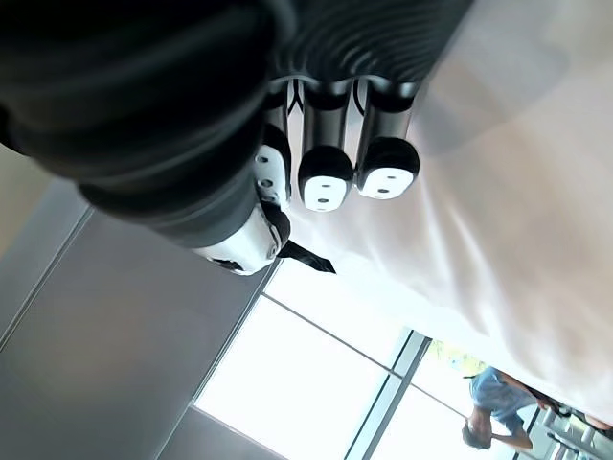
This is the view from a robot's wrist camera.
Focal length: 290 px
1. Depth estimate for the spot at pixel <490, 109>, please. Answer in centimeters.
About 11.4 cm
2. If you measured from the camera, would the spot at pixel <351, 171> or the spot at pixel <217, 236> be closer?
The spot at pixel <217, 236>
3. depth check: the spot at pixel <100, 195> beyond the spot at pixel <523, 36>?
No
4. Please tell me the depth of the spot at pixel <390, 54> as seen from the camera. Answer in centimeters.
About 7.2 cm
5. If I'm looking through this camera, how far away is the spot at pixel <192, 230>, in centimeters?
About 7.9 cm
